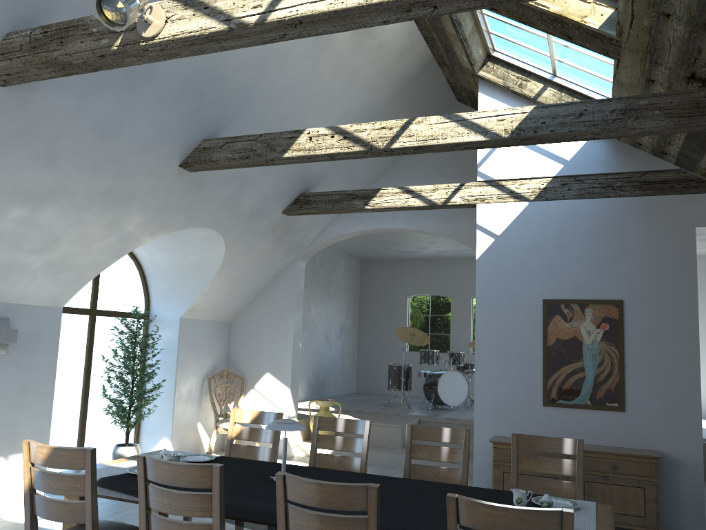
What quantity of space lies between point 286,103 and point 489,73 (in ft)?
7.41

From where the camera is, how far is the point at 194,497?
9.08ft

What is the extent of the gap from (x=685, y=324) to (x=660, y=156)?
5.24 feet

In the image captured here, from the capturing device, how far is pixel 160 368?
7.80m

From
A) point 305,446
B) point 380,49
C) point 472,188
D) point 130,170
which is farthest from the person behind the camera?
point 305,446

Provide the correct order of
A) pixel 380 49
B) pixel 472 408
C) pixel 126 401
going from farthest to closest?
1. pixel 472 408
2. pixel 126 401
3. pixel 380 49

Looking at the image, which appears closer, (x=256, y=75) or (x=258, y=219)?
(x=256, y=75)

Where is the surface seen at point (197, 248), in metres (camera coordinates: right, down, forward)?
(-1.86, -0.19, 7.30)

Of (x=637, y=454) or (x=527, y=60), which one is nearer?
(x=637, y=454)

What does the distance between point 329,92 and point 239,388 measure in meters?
4.53

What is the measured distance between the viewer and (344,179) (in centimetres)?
772

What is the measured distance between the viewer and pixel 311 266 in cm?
1144

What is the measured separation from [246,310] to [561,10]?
5937 mm

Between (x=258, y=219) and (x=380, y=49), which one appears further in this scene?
(x=258, y=219)

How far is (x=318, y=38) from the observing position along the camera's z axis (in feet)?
17.8

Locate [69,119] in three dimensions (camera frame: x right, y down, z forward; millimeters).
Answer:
(-2042, -1052, 4411)

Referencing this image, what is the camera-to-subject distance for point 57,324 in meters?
6.01

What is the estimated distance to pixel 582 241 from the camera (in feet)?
19.8

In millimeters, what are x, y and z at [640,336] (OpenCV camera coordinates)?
(2700, 671, 5749)

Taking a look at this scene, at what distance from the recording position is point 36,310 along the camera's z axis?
19.0 feet

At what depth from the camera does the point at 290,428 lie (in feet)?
11.7

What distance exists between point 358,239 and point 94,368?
5.29 meters

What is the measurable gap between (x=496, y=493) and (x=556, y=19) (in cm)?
328
